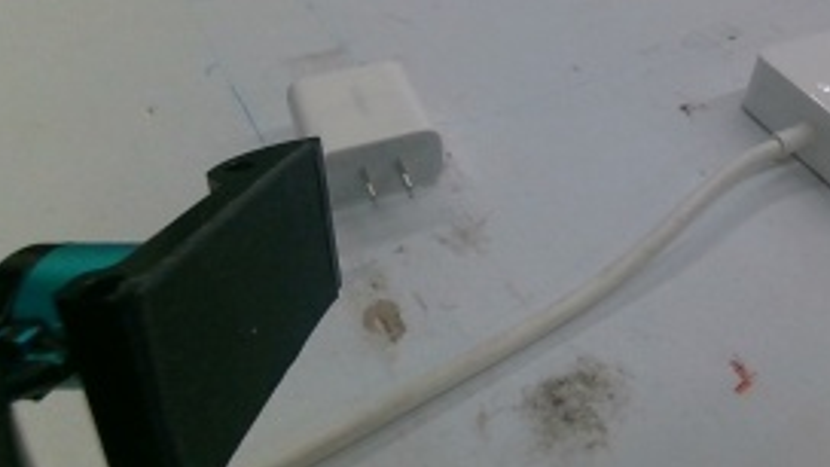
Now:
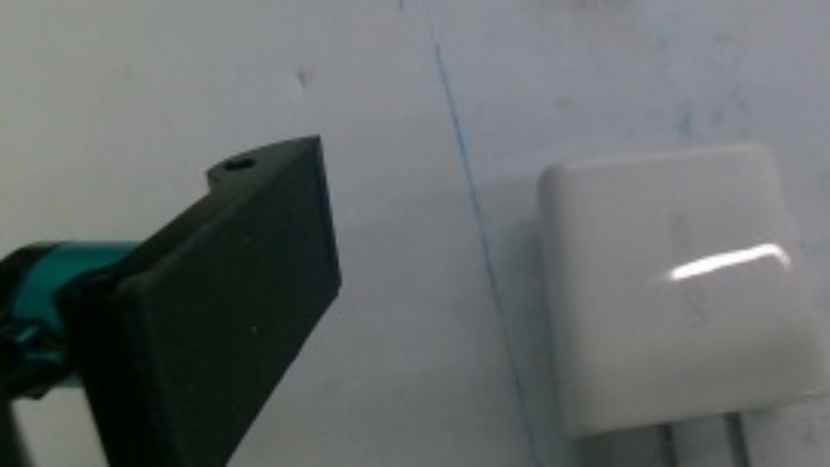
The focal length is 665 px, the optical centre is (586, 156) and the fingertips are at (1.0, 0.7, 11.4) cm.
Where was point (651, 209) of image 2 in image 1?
[340, 88]
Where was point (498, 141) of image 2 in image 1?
[271, 114]
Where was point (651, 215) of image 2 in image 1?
[340, 90]
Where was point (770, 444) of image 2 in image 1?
[433, 194]
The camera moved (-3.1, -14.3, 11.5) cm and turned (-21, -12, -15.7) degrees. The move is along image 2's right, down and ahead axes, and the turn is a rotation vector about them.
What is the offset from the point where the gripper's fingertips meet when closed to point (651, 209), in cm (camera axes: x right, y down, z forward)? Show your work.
Match in image 1: (340, 88)
Lens distortion: small
Corrected for the turn = (340, 88) rotated by (21, 12, 15.7) degrees = (532, -220)
Shift in y = -220 − 209 = -429 px
Pixels from centre = -220 − 156 = -376 px
Depth = (focal length × move down − pixels from centre × move ahead) / shift = (665 × (-14.3) − (-376) × 11.5) / (-429) = (-9509.5 − (-4324)) / (-429) = -5185.5 / (-429) = 12.1 cm
Right of the camera = (x − centre x) × depth / focal length = (651 − 586) × 12.1 / 665 = 1.2 cm
Down from the camera = (y − centre y) × depth / focal length = (209 − 156) × 12.1 / 665 = 1.0 cm
Offset = (right, down, depth) − fingertips = (1.2, 1.0, 12.1) − (1.0, 0.7, 11.4) = (0.2, 0.3, 0.7) cm
Is that point where the fingertips would close? maybe
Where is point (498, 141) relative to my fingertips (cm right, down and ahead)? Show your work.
Match in image 1: (271, 114)
Lens distortion: small
Corrected for the turn = (271, 114) rotated by (21, 12, 15.7) degrees = (460, -205)
Shift in y = -205 − 141 = -346 px
Pixels from centre = -205 − 156 = -361 px
Depth = (focal length × move down − pixels from centre × move ahead) / shift = (665 × (-14.3) − (-361) × 11.5) / (-346) = (-9509.5 − (-4151.5)) / (-346) = -5358 / (-346) = 15.5 cm
Right of the camera = (x − centre x) × depth / focal length = (498 − 586) × 15.5 / 665 = -2.1 cm
Down from the camera = (y − centre y) × depth / focal length = (141 − 156) × 15.5 / 665 = -0.3 cm
Offset = (right, down, depth) − fingertips = (-2.1, -0.3, 15.5) − (1.0, 0.7, 11.4) = (-3.1, -1.0, 4.1) cm
Is that point where the fingertips would close? no
